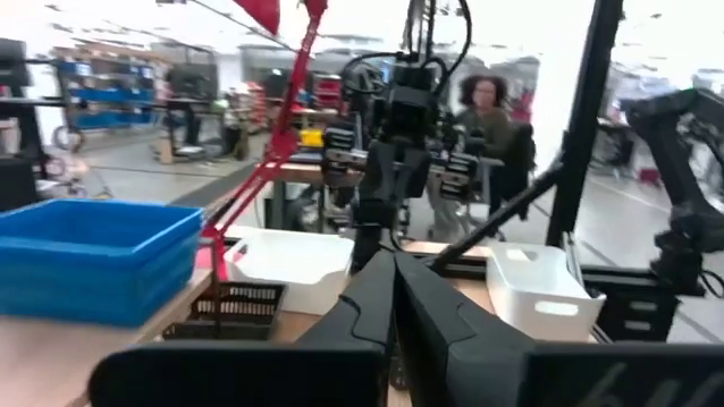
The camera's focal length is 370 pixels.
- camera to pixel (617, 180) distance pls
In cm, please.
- approx. 469.0 cm
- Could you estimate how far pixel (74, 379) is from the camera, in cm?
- approx. 24.3 cm
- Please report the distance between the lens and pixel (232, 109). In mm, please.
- approx. 4587 mm
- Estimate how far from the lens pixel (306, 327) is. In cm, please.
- approx. 54.2 cm
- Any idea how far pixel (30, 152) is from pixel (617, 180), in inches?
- approx. 259.1 in
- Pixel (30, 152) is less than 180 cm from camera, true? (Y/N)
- N
